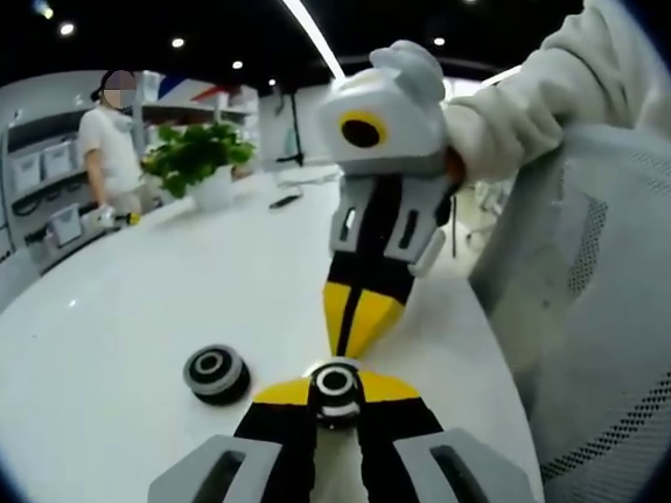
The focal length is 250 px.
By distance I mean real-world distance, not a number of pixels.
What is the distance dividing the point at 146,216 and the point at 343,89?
1.162m

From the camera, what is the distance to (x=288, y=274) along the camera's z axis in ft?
0.914

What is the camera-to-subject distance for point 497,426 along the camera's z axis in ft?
0.300

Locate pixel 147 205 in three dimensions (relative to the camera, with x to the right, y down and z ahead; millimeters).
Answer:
(-1681, -436, 1760)

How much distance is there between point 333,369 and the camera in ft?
0.430

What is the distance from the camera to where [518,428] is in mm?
85

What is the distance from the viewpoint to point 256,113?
4.023m

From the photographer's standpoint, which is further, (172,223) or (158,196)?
(158,196)

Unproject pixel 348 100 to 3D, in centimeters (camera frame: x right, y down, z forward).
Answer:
(0.7, -8.1, 11.6)

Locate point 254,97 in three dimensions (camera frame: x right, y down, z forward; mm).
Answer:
(-1544, -3024, 4030)

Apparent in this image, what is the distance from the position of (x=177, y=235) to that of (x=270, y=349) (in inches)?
18.71

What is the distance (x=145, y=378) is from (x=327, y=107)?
23.0cm

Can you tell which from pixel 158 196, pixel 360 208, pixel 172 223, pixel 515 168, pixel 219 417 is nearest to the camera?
pixel 219 417

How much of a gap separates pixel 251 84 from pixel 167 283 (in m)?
5.357

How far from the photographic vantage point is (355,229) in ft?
0.539

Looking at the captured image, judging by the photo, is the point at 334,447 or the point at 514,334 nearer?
the point at 334,447

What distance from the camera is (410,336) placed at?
6.79 inches

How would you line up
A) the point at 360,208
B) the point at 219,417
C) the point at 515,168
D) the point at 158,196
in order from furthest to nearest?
the point at 158,196 > the point at 515,168 > the point at 360,208 > the point at 219,417

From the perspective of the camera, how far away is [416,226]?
142 millimetres

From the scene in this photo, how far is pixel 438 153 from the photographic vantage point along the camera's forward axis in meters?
0.131

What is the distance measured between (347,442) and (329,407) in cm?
2.2

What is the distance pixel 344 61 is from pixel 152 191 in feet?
13.620
